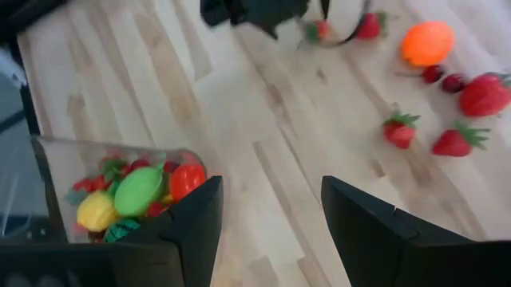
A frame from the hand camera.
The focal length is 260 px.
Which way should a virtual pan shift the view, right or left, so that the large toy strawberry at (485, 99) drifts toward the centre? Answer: Right
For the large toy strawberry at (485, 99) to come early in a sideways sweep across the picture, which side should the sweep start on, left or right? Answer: Right
